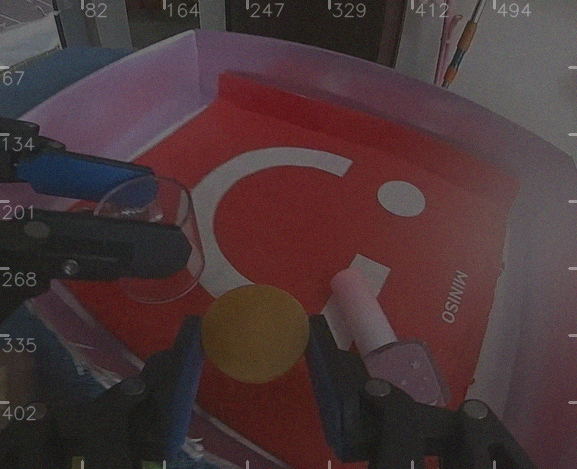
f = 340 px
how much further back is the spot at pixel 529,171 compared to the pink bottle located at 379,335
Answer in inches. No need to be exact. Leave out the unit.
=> 2
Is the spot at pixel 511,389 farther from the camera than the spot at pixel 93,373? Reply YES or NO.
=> YES
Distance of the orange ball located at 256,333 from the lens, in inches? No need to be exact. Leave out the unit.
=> 4
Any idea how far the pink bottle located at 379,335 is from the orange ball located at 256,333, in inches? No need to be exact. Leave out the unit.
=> 2
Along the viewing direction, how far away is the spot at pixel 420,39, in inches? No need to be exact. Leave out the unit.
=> 36
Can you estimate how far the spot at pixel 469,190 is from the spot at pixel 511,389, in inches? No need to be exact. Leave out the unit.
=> 5
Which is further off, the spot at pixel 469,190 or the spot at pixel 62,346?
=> spot at pixel 469,190
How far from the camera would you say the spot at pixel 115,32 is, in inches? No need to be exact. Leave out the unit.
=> 71
